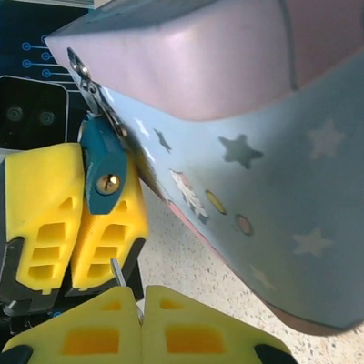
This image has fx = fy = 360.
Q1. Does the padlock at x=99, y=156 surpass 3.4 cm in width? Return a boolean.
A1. False

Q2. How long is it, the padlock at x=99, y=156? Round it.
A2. 3 cm

